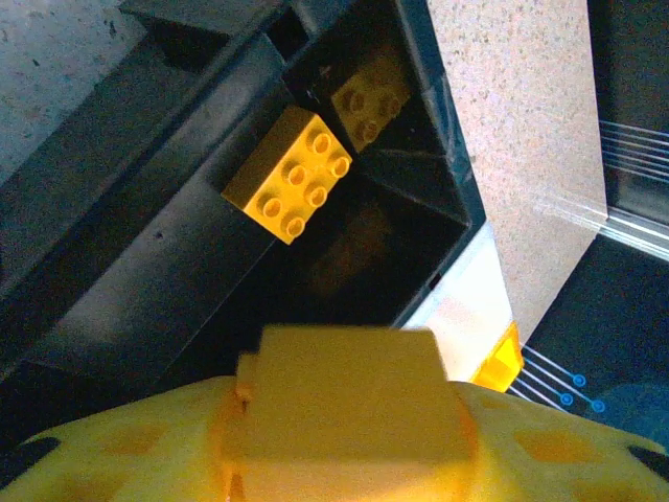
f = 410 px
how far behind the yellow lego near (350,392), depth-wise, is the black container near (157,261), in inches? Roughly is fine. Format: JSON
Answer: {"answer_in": 3}
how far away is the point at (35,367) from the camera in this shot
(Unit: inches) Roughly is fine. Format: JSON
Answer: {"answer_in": 6}
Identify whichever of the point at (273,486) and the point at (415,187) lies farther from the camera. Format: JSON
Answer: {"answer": "point at (415,187)"}
